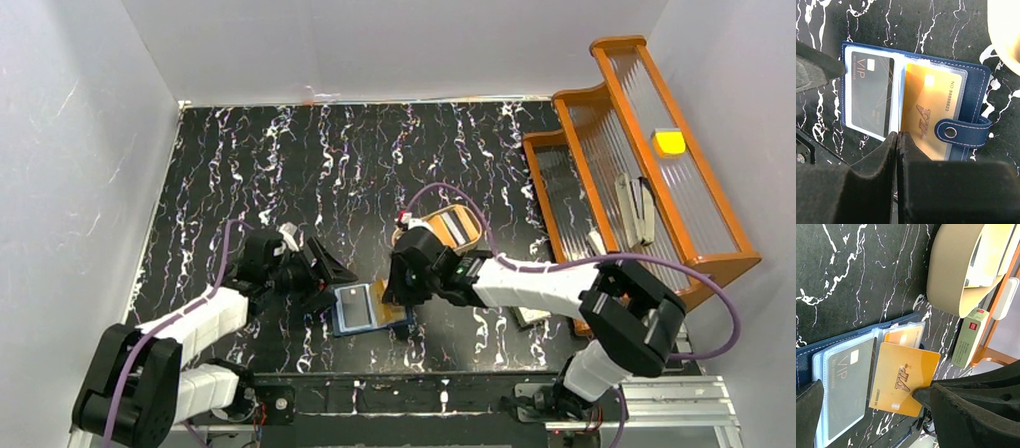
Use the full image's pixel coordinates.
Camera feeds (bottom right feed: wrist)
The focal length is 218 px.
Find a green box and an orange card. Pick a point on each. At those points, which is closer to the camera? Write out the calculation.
Green box: pixel (970, 337), depth: about 41.2 cm
Orange card: pixel (904, 372), depth: about 20.5 cm
Depths: 20.5 < 41.2
Closer to the camera: orange card
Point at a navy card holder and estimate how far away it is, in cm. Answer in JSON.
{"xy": [804, 361], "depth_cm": 13.8}
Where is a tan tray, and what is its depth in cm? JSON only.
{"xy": [953, 273], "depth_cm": 19.7}
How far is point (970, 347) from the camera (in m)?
0.42
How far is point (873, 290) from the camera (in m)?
0.17
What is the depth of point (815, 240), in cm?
11.5
